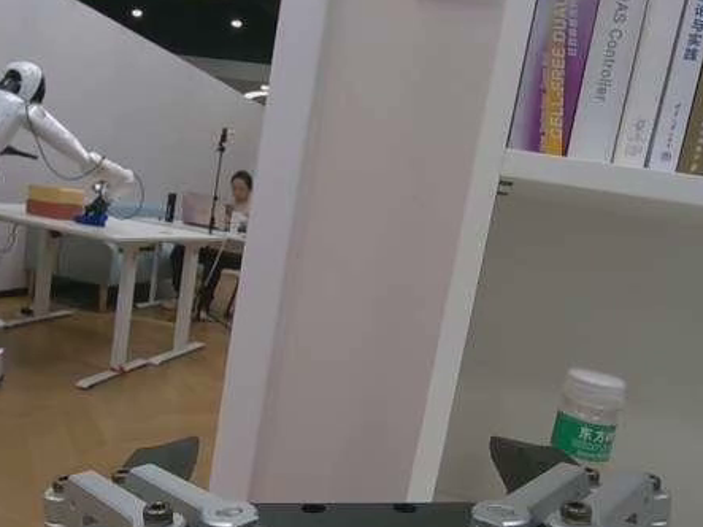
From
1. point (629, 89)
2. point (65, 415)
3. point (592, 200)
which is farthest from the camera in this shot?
point (65, 415)

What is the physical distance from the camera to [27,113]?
2620 mm

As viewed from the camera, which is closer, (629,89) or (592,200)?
(629,89)

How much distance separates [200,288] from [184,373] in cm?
128.1

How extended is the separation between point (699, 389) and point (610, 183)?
329mm

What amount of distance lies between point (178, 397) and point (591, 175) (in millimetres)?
2811

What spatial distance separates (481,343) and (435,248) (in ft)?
0.367

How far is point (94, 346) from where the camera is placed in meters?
3.499

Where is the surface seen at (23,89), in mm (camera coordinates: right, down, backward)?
(-1452, -768, -2708)

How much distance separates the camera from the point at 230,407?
0.727m

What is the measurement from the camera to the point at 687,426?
62.6 centimetres

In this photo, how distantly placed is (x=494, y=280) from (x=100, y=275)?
405.2 centimetres

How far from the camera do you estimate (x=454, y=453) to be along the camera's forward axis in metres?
0.673

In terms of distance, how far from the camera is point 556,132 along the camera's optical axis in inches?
18.45

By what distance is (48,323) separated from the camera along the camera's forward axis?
3805 millimetres

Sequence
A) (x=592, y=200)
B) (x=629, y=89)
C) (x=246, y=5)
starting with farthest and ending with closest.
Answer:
(x=246, y=5), (x=592, y=200), (x=629, y=89)

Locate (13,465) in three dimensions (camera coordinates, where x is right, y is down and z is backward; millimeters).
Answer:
(-1140, 682, -1988)

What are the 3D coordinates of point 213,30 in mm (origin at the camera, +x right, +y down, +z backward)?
(-1366, -2285, -6203)

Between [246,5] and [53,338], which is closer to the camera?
[53,338]

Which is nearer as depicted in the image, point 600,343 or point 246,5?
point 600,343

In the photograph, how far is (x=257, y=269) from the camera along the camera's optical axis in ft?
2.329

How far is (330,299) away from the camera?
2.311 feet

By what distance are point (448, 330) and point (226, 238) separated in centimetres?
360.5
